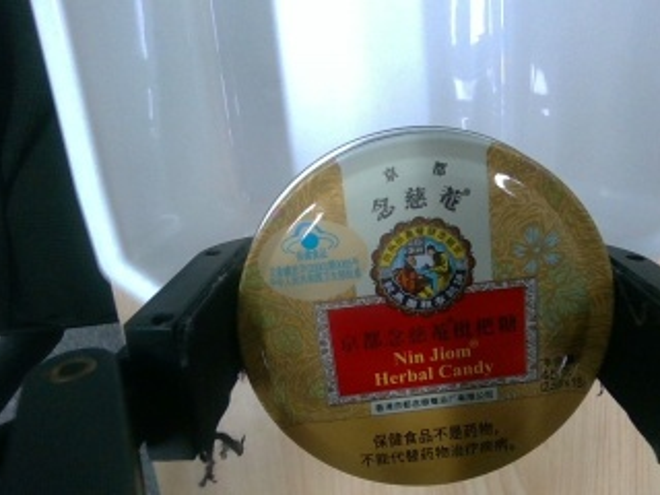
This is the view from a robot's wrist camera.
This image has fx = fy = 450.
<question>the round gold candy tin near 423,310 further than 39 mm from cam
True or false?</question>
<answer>True</answer>
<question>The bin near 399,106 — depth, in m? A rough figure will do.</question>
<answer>Maybe 0.24 m.</answer>
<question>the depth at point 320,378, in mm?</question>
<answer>83 mm from the camera.</answer>
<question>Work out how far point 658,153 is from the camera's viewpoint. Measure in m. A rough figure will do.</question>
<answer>Depth: 0.25 m.</answer>
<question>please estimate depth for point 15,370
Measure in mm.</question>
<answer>457 mm, roughly.</answer>
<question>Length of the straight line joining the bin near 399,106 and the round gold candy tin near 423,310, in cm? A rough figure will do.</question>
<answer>Somewhere around 19 cm.</answer>
